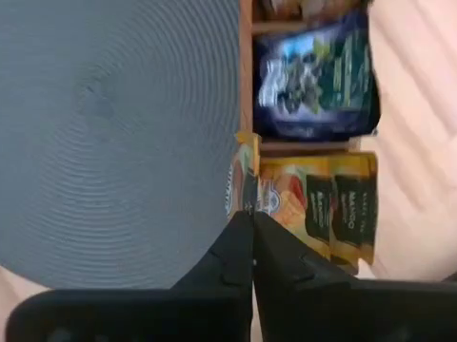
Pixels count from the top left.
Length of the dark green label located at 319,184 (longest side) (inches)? End to end, the dark green label located at 319,184 spans about 1.5 inches.
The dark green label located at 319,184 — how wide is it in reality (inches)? The dark green label located at 319,184 measures 0.5 inches across.
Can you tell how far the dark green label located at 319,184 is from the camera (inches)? From the lens, the dark green label located at 319,184 is about 7.6 inches away.
